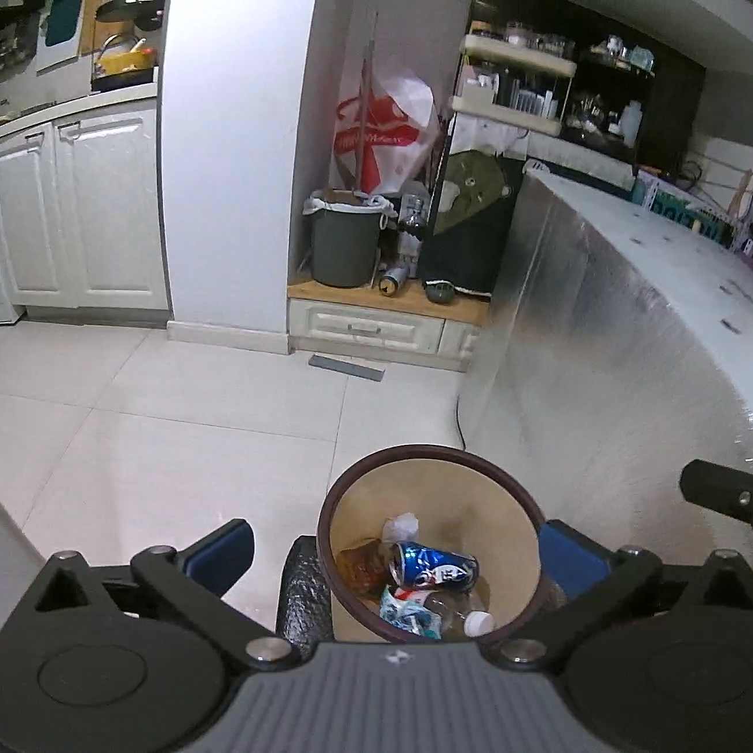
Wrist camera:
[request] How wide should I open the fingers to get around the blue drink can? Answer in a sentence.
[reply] I'd estimate 4.8 cm.
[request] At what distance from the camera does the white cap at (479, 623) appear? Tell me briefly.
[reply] 42.7 cm or so.
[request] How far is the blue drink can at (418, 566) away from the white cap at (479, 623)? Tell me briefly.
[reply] Best guess: 10.1 cm.
